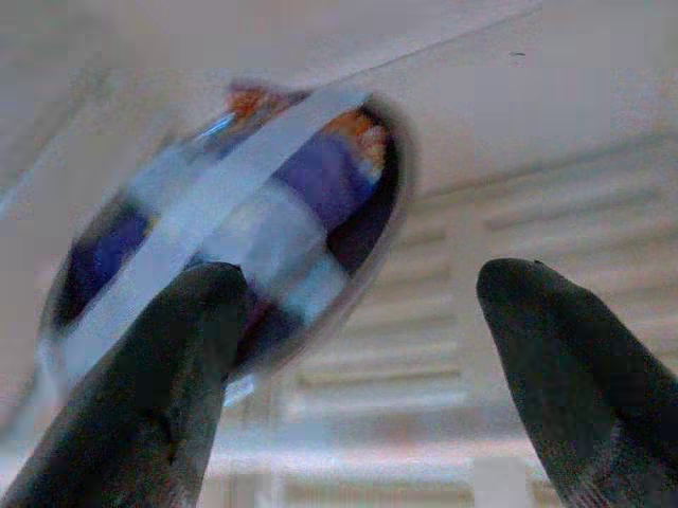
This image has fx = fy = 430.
- estimated depth of the spot at (309, 280): 129 mm
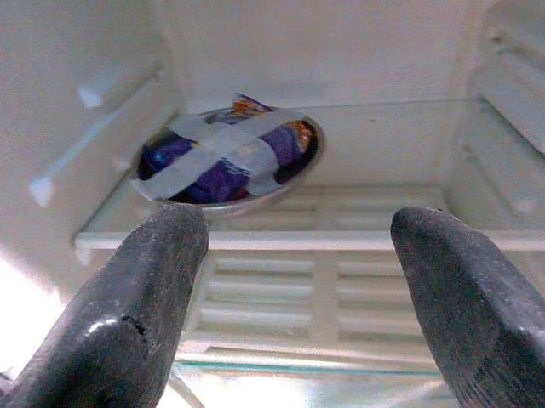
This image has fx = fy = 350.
- estimated depth of the spot at (358, 336): 350 mm
